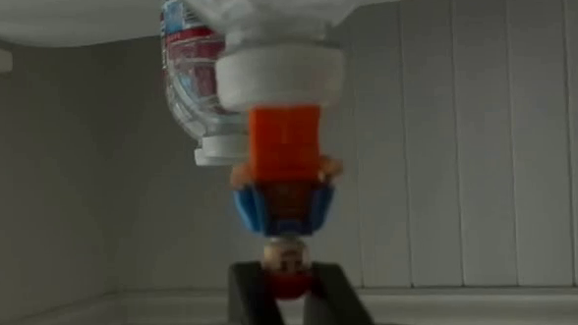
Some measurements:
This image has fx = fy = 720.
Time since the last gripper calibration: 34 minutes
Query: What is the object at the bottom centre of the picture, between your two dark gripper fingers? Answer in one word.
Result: Minifigure
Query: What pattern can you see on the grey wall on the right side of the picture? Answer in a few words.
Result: Vertical lines, like panels
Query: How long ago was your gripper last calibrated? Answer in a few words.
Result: 34 minutes ago
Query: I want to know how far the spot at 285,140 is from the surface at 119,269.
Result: 1.24 metres
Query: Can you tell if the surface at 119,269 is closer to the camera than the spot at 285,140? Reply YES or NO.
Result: NO
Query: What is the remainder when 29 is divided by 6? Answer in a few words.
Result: The remainder is 5
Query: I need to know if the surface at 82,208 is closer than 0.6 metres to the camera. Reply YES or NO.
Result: NO
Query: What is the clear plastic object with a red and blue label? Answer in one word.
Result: Bottle
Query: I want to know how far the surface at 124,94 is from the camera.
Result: 1.30 metres
